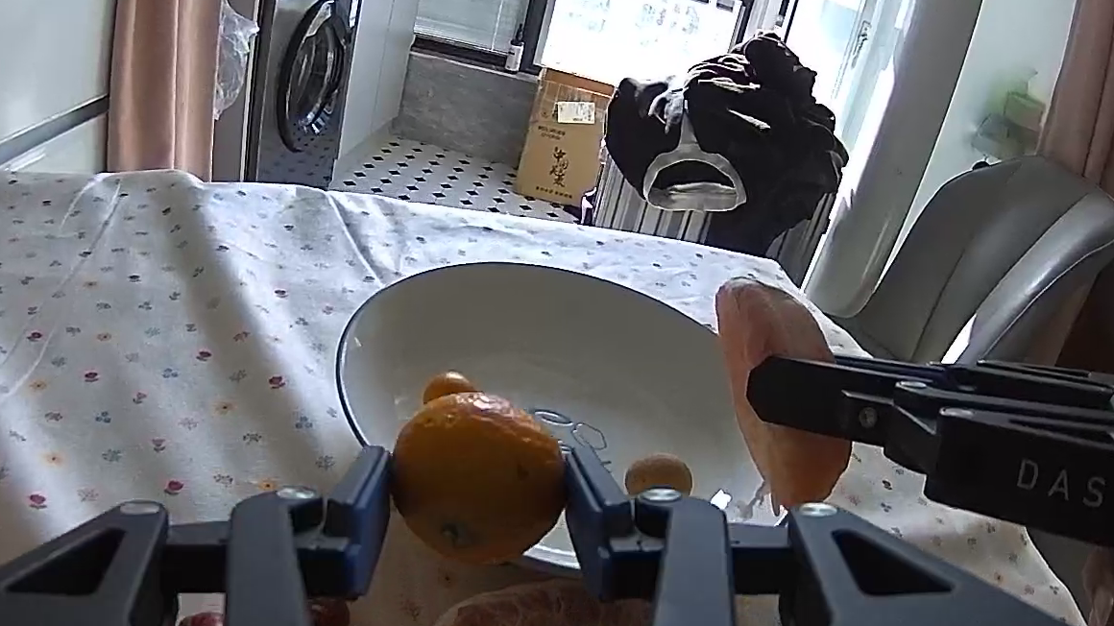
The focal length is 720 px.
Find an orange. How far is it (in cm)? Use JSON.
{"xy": [477, 477], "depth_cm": 13.6}
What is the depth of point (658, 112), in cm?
122.0
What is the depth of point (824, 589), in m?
0.07
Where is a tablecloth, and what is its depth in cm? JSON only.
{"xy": [10, 346], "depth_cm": 28.7}
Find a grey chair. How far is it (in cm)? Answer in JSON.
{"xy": [989, 259], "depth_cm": 95.2}
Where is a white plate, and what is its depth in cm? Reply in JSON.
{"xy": [490, 307], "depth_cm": 36.4}
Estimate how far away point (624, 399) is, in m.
0.35
